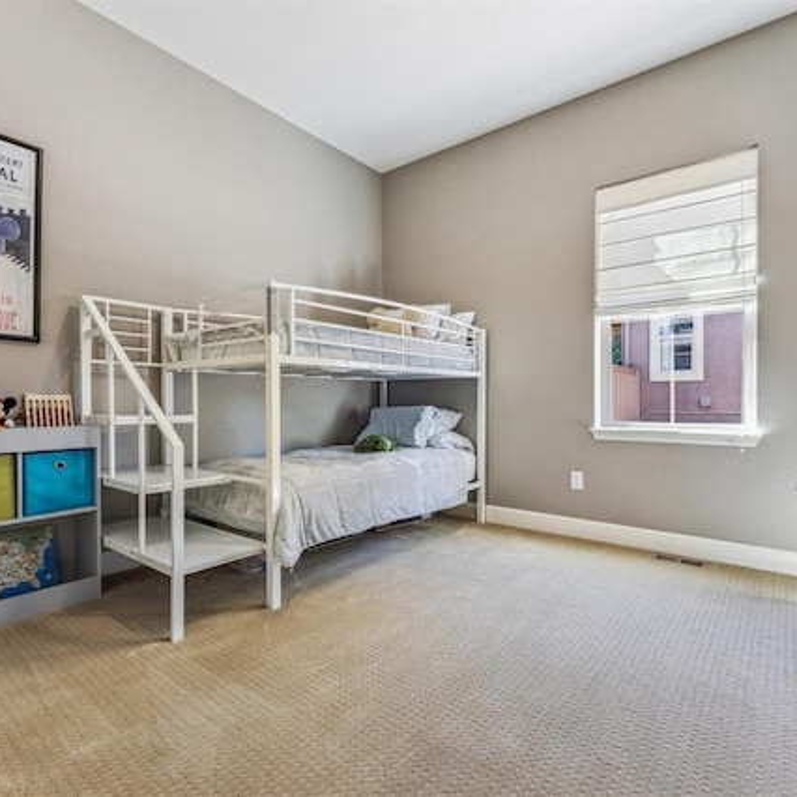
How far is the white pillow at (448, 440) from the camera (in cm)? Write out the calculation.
Edge pixels: (429, 441), (473, 446)
Real span ≈ 30.4 cm
Span in pixels = √((473 - 429)² + (446 - 441)²) = 44 px
Focal length ≈ 490 px
Depth = focal length · real span / span in pixels = 490 · 30.4 / 44 = 338.5 cm
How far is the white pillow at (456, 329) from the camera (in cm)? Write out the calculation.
Edge pixels: (436, 337), (472, 336)
Real span ≈ 23.3 cm
Span in pixels = √((472 - 436)² + (337 - 336)²) = 36 px
Depth = focal length · real span / span in pixels = 490 · 23.3 / 36 = 317.1 cm
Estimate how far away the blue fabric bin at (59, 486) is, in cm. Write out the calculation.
Edge pixels: (22, 482), (96, 482)
Real span ≈ 30.1 cm
Span in pixels = 96 - 22 = 74 px
Depth = focal length · real span / span in pixels = 490 · 30.1 / 74 = 199.3 cm
